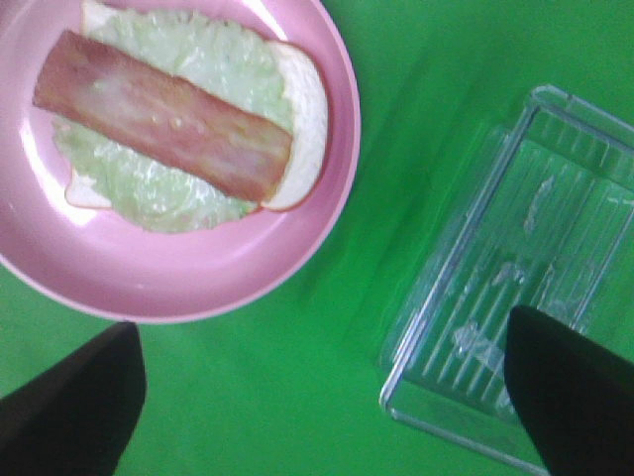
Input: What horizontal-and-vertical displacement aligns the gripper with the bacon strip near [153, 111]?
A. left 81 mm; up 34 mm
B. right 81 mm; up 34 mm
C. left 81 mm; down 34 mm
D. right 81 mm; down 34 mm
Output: A. left 81 mm; up 34 mm
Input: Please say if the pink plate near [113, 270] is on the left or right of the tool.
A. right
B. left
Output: B. left
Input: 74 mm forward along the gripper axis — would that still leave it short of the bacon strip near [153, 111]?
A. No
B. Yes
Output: B. Yes
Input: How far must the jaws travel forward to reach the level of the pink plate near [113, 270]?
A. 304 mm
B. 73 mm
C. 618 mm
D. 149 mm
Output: D. 149 mm
